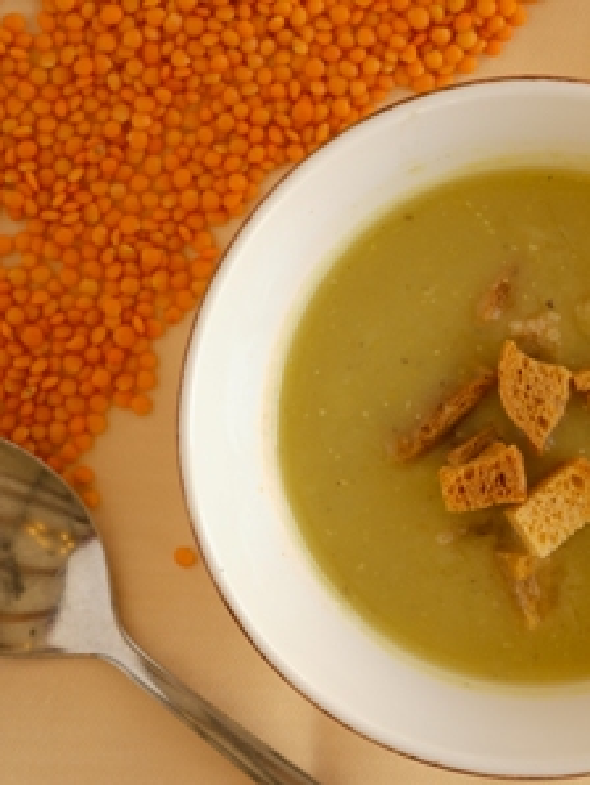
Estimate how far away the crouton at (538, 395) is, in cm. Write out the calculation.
Endpoints: (564, 366), (528, 439)
Actual size: about 1.6 cm
Apparent size = sqrt((564 - 528)^2 + (439 - 366)^2) = 81 px
Focal length: about 2940 px
Depth = focal length * actual size / apparent size = 2940 * 1.6 / 81 = 58.1 cm
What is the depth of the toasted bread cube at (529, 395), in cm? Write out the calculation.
Endpoints: (566, 367), (529, 441)
Actual size: about 1.7 cm
Apparent size = sqrt((566 - 529)^2 + (441 - 367)^2) = 83 px
Depth = focal length * actual size / apparent size = 2940 * 1.7 / 83 = 60.2 cm
